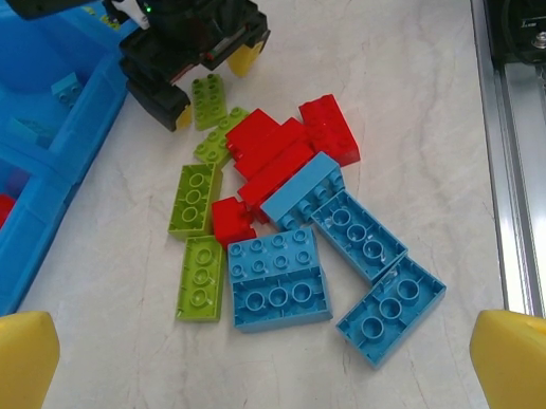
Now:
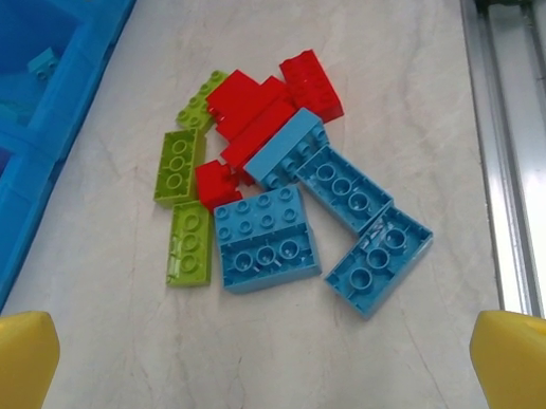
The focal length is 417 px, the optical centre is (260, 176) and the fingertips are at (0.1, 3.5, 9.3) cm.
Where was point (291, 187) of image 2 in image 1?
[306, 229]
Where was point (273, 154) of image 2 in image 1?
[290, 196]
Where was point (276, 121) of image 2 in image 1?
[295, 162]
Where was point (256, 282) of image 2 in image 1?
[267, 323]
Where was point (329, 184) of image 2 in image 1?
[344, 229]
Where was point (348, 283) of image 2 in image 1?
[359, 331]
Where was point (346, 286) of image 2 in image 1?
[357, 334]
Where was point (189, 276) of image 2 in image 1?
[199, 311]
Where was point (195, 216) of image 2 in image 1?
[208, 250]
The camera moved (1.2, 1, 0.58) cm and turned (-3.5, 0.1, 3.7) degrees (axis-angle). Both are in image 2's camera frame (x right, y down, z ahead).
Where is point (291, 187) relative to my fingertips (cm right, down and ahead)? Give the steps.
In image 1: (306, 229)
Lens distortion: small
Without the rotation = (306, 229) rotated by (3.5, -0.1, -3.7) degrees = (307, 200)
Parallax in x = 307 - 291 = 16 px
Pixels from centre = 307 - 260 = 47 px
Depth = (focal length * move right - pixels from centre * move ahead) / parallax = (417 * 1.2 - 47 * 0.58) / 16 = (500.4 - 27.26) / 16 = 473.14 / 16 = 29.6 cm
Right of the camera = (x - centre x) * depth / focal length = (291 - 260) * 29.6 / 417 = 2.2 cm
Down from the camera = (y - centre y) * depth / focal length = (187 - 176) * 29.6 / 417 = 0.8 cm
From the fingertips = (right, down, depth) - fingertips = (2.2, 0.8, 29.6) - (0.1, 3.5, 9.3) = (2.1, -2.7, 20.3) cm
Between the fingers? no
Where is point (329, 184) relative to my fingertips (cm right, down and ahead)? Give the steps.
In image 1: (344, 229)
Lens distortion: small
Without the rotation = (344, 229) rotated by (3.5, -0.1, -3.7) degrees = (345, 198)
Parallax in x = 345 - 329 = 16 px
Pixels from centre = 345 - 260 = 85 px
Depth = (focal length * move right - pixels from centre * move ahead) / parallax = (417 * 1.2 - 85 * 0.58) / 16 = (500.4 - 49.3) / 16 = 451.1 / 16 = 28.2 cm
Right of the camera = (x - centre x) * depth / focal length = (329 - 260) * 28.2 / 417 = 4.7 cm
Down from the camera = (y - centre y) * depth / focal length = (184 - 176) * 28.2 / 417 = 0.5 cm
From the fingertips = (right, down, depth) - fingertips = (4.7, 0.5, 28.2) - (0.1, 3.5, 9.3) = (4.6, -3.0, 18.9) cm
Between the fingers? no
